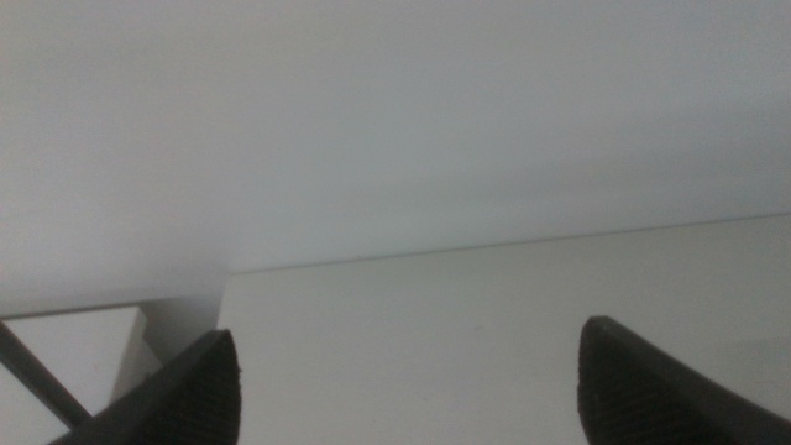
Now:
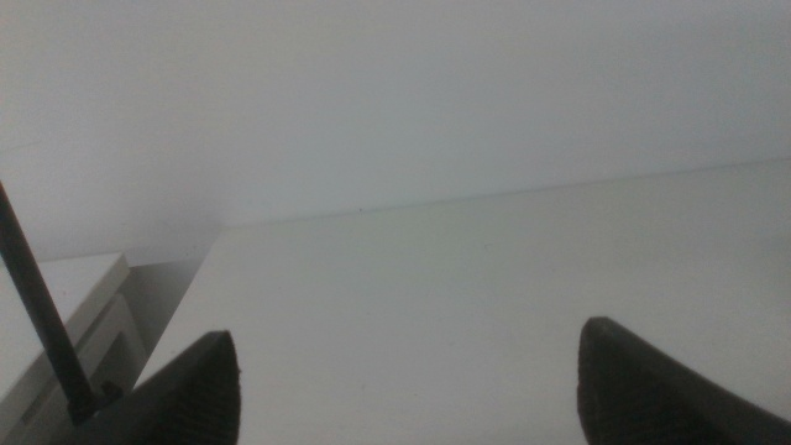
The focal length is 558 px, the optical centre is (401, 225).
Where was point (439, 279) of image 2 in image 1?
[443, 382]
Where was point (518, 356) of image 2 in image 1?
out of view
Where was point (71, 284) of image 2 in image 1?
[101, 356]
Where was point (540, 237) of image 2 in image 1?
[534, 325]
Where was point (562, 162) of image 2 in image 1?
[558, 223]
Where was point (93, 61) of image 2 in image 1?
[87, 149]
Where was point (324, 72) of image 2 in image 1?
[328, 155]
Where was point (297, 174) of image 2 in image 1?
[302, 236]
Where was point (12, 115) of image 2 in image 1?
[10, 194]
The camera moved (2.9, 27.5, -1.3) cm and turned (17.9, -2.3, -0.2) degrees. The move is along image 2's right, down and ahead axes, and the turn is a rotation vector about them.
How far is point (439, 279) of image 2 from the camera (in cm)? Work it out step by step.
Match in image 1: (443, 382)
Lens distortion: small
Corrected for the turn = (443, 382) rotated by (-17.9, 2.3, 0.2) degrees = (473, 597)
Disparity in y = 597 - 279 = 318 px
Pixels from centre = 597 - 225 = 372 px
Depth = (focal length * move down - pixels from centre * move ahead) / disparity = (558 * 27.5 - 372 * (-1.3)) / 318 = (15345 - (-483.6)) / 318 = 15828.6 / 318 = 49.8 cm
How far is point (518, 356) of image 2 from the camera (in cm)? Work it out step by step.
Match in image 1: out of view, so can't triangulate
Estimated depth ~ 39.2 cm
